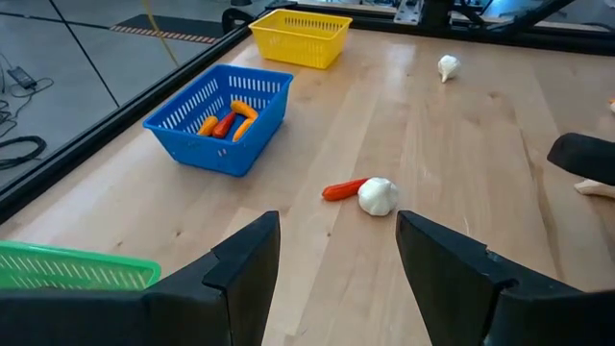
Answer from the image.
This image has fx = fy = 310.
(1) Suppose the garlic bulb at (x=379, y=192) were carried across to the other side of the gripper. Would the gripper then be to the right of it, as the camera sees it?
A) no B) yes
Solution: B
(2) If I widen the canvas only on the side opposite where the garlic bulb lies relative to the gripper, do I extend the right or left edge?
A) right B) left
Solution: B
